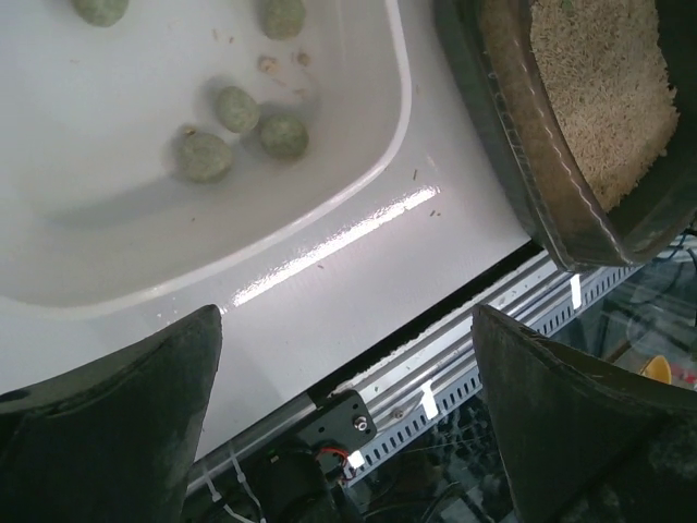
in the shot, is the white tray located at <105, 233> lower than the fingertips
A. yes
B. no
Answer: B
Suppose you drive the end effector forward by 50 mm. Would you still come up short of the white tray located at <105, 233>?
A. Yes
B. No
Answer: A
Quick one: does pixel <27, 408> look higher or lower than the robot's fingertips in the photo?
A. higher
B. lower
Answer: B
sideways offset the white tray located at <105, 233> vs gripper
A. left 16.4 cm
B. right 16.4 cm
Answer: A
